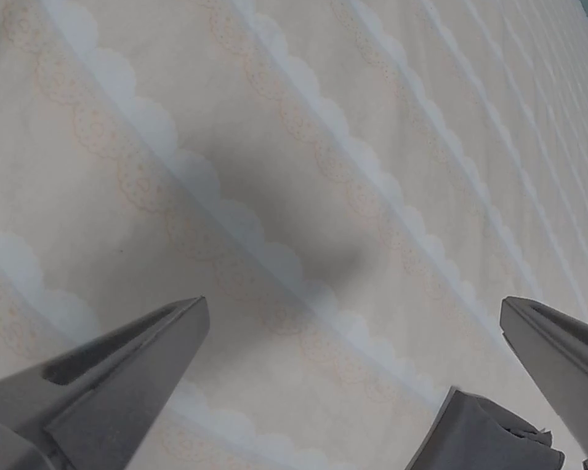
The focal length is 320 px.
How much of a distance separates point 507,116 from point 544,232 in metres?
0.149

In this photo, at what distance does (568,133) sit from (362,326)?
46.3cm

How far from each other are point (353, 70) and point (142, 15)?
0.393 feet

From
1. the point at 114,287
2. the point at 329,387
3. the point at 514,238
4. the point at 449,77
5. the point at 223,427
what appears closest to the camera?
the point at 114,287

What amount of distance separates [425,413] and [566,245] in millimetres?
316

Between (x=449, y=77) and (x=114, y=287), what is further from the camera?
(x=449, y=77)

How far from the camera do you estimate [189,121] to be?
13.3cm

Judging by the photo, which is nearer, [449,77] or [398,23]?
[398,23]

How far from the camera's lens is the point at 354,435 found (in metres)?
0.187

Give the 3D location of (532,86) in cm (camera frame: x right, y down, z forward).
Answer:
(29.5, -17.1, 29.4)

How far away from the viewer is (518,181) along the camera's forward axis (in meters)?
0.270

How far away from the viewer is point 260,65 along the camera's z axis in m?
0.145

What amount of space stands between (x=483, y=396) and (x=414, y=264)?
16.5cm

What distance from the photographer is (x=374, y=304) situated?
0.187m

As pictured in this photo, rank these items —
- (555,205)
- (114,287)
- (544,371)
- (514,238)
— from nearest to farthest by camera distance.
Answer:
(544,371) < (114,287) < (514,238) < (555,205)

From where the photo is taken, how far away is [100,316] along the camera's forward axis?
4.85 inches

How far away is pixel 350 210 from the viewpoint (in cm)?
17.5

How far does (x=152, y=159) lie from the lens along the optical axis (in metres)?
0.128

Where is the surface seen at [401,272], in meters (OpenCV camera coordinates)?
(0.066, 0.026, 0.196)

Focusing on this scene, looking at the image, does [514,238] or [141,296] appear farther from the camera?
[514,238]

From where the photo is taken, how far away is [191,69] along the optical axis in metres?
0.130

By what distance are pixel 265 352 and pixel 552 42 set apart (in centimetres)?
59.9

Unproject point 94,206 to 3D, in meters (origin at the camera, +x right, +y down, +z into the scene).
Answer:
(-0.079, -0.008, 0.120)
